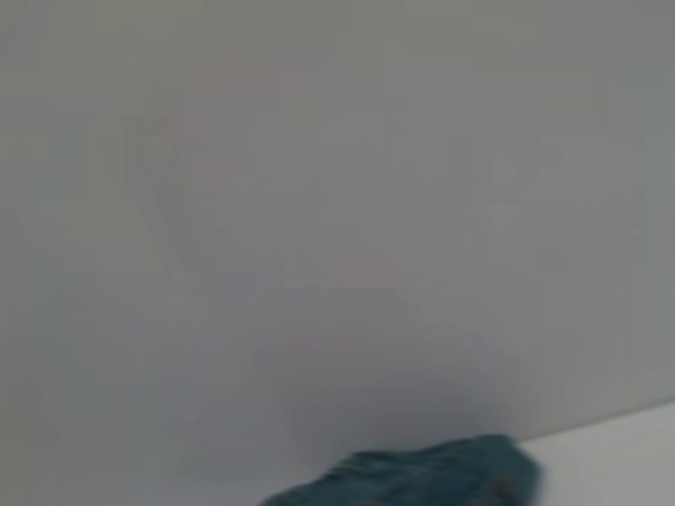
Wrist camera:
Query: the depth at the point at column 29, row 143?
Options: 328 cm | 163 cm | 40 cm | 81 cm
Result: 40 cm
Query: the depth at the point at column 372, row 269?
Options: 39 cm | 58 cm | 87 cm
Result: 39 cm
Query: the depth at the point at column 262, row 323?
Options: 44 cm | 24 cm
Result: 44 cm
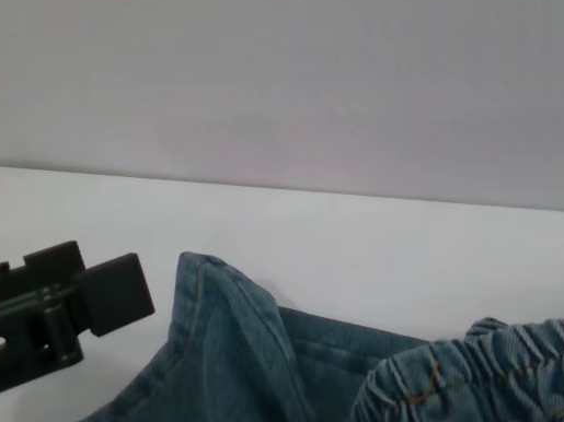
Query: the depth at the point at column 279, row 110?
Options: 52 cm | 36 cm
Result: 36 cm
Query: the depth at the point at column 197, row 12?
Options: 56 cm | 33 cm
Result: 33 cm
Query: the depth at the point at column 242, row 358?
Options: 41 cm | 29 cm
Result: 29 cm
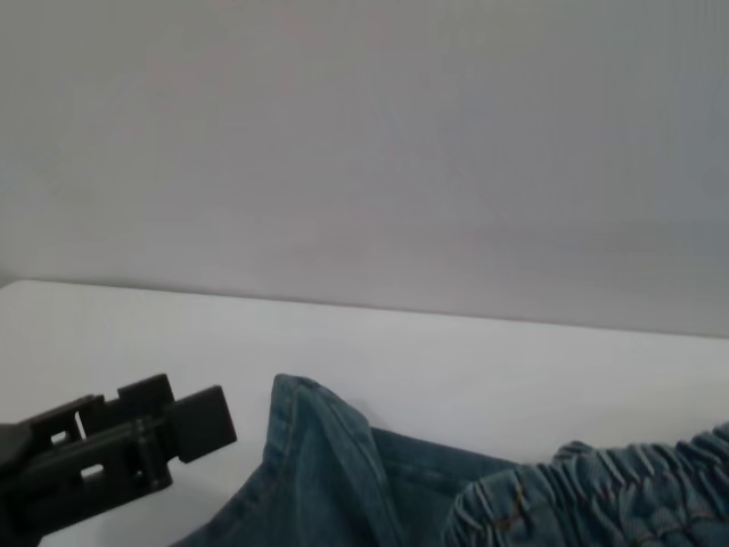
Query: the depth at the gathered waist at column 615, row 497?
Options: 98 cm | 47 cm | 22 cm | 11 cm
Result: 22 cm
Query: the depth at the point at column 292, row 438?
Options: 34 cm | 66 cm | 17 cm | 9 cm
Result: 34 cm
Query: the depth at the point at column 277, row 184?
Options: 95 cm | 39 cm | 61 cm | 149 cm
Result: 39 cm
